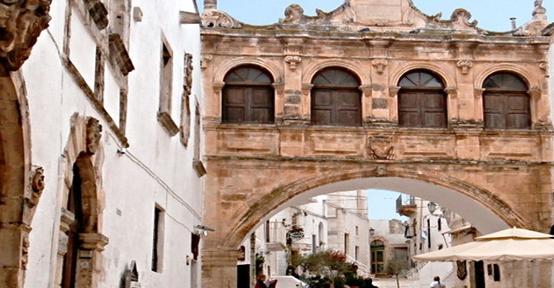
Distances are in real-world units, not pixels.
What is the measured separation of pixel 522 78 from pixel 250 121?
602 cm

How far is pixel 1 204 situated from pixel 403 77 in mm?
12837

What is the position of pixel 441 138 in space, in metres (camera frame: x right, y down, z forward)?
(3.52, -0.12, 16.39)

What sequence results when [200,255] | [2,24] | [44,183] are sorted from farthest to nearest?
1. [200,255]
2. [44,183]
3. [2,24]

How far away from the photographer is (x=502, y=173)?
16235mm

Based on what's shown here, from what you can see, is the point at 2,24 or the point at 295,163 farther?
the point at 295,163

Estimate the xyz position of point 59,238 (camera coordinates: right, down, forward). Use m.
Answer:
(-1.70, 0.74, 6.10)

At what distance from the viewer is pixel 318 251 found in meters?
42.0

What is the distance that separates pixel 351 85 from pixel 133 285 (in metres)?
9.30

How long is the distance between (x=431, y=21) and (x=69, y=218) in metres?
12.3

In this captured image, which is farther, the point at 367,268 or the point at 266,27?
the point at 367,268

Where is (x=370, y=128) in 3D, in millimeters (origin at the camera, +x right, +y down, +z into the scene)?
(1996, -325, 16339)

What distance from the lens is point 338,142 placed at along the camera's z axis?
16361 millimetres

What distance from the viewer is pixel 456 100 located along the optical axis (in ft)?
54.4

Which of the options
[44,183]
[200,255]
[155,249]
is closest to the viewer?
[44,183]

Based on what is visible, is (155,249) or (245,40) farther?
(245,40)

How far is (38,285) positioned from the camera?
5516mm

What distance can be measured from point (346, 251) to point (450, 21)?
36.7 meters

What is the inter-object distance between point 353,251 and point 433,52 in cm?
3863

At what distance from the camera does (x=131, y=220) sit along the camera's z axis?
8807 mm

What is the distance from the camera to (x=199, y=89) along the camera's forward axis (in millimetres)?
15990

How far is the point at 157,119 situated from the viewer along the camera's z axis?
10.6m

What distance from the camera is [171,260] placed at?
38.1ft
